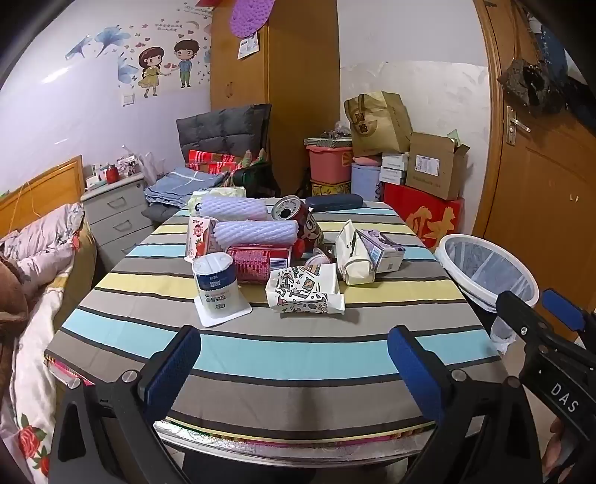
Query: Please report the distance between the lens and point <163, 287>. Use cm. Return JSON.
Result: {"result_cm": 28.3}
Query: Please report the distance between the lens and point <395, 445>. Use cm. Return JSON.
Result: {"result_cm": 11.8}
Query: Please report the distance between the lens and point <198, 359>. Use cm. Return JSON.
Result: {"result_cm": 18.9}
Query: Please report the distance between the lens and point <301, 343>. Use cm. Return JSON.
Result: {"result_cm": 21.1}
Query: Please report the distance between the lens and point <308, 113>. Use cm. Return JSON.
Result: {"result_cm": 107.8}
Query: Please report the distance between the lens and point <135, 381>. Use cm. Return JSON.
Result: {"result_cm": 5.9}
